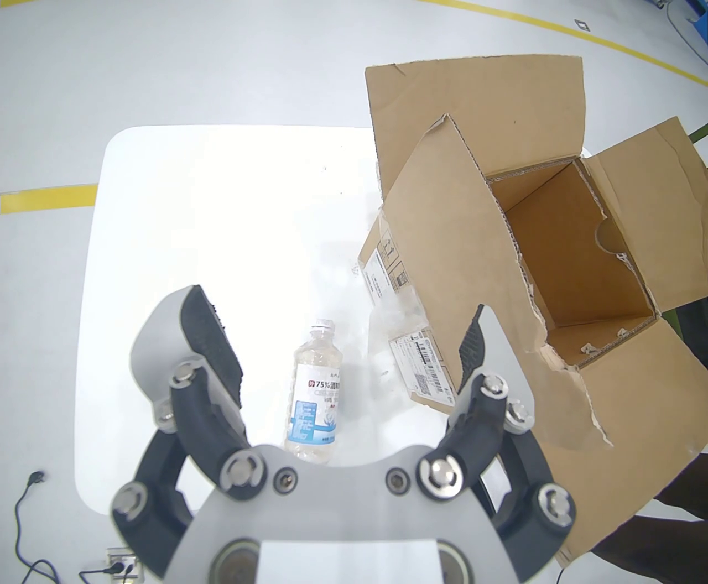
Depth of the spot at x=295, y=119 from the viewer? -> About 48.3 inches.
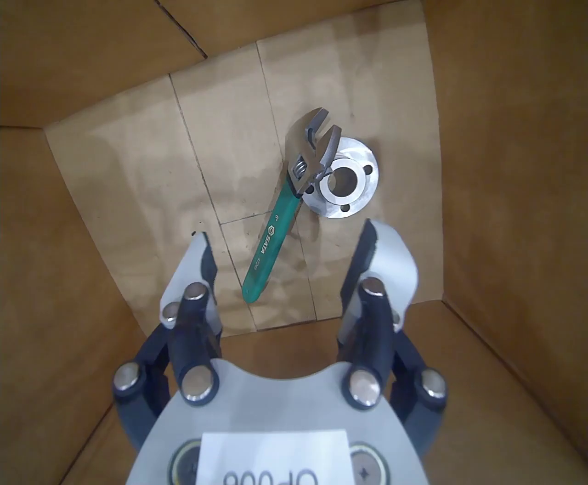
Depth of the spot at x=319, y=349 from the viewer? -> About 7.0 inches.
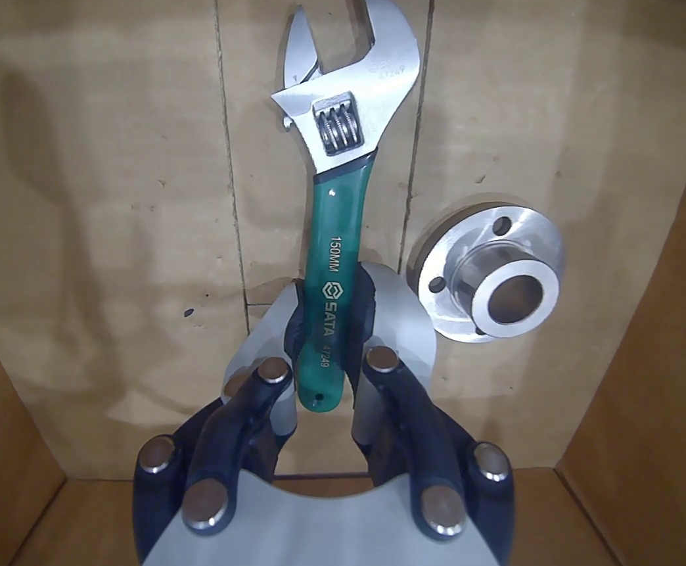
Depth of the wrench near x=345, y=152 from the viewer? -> About 4.4 inches.
